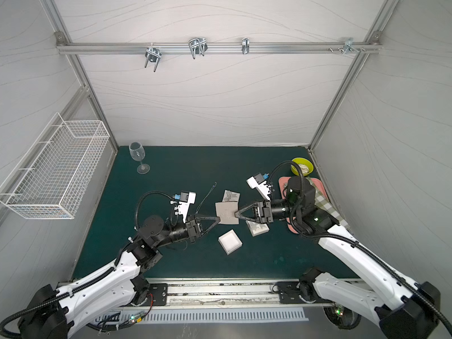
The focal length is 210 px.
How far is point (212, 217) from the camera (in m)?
0.637
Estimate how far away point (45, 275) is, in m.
0.719
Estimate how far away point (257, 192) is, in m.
0.653
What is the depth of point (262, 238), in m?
0.896
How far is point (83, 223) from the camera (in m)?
0.941
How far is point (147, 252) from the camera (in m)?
0.588
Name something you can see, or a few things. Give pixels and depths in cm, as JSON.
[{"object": "silver chain necklace", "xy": [203, 200], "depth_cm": 101.2}, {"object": "clear wine glass", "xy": [136, 149], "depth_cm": 98.8}, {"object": "white wire basket", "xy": [52, 178], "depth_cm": 70.1}]
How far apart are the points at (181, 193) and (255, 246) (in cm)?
45.5
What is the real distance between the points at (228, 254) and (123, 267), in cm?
44.4
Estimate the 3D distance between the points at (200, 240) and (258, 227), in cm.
37.8
